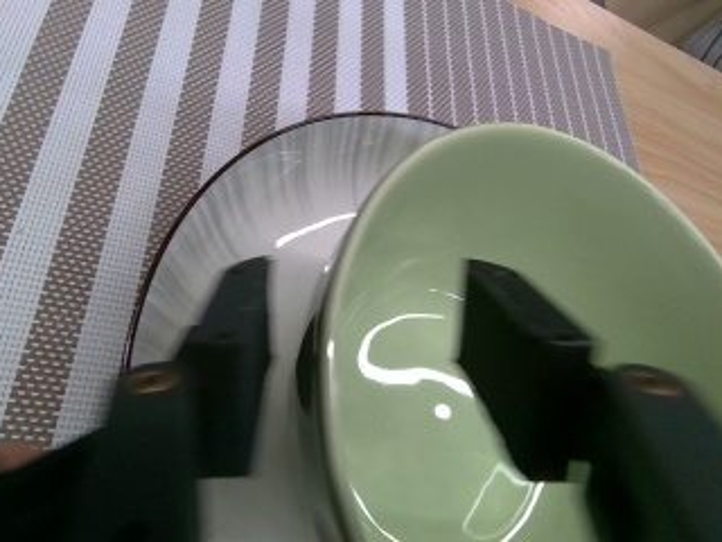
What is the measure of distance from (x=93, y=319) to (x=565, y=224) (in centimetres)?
12.6

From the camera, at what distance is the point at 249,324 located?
0.077 m

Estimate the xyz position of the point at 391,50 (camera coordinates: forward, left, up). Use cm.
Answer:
(22.1, -1.3, 9.9)

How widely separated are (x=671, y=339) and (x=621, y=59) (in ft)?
0.863

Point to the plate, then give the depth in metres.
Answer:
[231,213], 0.130 metres

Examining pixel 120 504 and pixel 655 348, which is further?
pixel 655 348

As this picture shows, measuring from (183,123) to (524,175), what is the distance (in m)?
0.110

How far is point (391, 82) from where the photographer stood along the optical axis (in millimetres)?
213

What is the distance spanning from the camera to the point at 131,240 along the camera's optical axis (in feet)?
0.450

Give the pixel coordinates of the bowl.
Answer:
[569,247]

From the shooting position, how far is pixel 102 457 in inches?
2.01

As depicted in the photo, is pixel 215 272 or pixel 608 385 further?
pixel 215 272

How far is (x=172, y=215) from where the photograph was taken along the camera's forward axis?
0.146 meters

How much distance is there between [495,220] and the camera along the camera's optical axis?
12.3 centimetres

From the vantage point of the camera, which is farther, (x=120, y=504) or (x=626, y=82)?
(x=626, y=82)

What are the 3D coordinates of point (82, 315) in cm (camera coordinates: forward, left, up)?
(12.4, 7.4, -1.2)

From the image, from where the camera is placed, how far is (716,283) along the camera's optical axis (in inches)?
5.25

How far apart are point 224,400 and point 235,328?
11 millimetres

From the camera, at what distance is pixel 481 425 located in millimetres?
157
